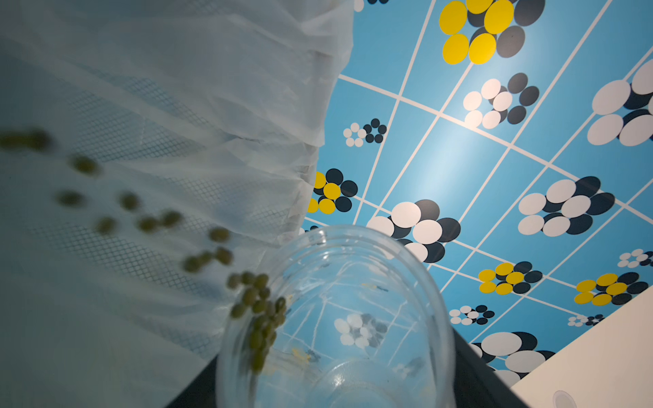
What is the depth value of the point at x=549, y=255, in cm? 42.7 cm.
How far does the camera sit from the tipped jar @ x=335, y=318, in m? 0.081 m.
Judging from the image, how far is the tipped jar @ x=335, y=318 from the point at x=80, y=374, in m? 0.144 m.
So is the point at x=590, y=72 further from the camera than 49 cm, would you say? No.
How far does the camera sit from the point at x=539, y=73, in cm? 30.6 cm.
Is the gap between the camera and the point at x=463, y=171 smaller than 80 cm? Yes.
